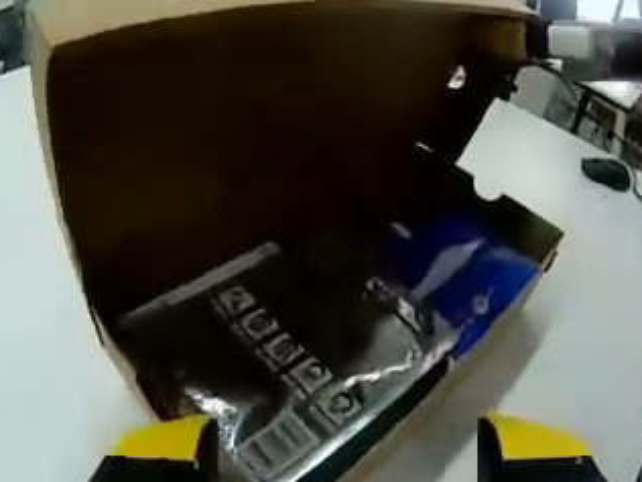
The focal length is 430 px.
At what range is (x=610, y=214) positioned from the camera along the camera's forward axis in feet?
1.625

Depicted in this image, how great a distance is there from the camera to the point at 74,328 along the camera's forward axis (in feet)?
0.913

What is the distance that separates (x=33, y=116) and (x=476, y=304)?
0.652 m

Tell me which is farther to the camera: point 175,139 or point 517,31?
point 517,31

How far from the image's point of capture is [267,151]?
8.83 inches

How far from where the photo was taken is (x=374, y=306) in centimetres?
25.8

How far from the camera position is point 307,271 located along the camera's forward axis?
27.4 centimetres

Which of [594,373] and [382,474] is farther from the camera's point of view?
[594,373]

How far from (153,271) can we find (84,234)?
0.058 metres

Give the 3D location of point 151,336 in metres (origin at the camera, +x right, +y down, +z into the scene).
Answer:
(-0.094, 0.053, 0.220)

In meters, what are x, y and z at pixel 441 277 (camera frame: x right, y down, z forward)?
(0.084, 0.026, 0.289)

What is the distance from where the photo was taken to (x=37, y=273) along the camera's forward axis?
31.2 centimetres

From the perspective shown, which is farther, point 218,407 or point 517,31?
point 517,31

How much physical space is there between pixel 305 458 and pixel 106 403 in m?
0.145

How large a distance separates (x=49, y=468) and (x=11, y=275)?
18.6 cm

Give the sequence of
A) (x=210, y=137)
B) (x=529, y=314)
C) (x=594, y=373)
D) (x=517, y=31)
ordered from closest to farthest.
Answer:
(x=210, y=137) → (x=517, y=31) → (x=594, y=373) → (x=529, y=314)

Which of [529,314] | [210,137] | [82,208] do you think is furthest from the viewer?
[529,314]

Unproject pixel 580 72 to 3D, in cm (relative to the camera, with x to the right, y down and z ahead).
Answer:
(15.2, -10.0, 20.5)

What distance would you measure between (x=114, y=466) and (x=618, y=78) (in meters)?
0.286

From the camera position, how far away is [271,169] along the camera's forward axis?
237mm

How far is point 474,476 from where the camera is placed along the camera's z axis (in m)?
0.228

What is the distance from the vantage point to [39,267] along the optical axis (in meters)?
0.317

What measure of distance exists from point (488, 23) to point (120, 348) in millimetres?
285
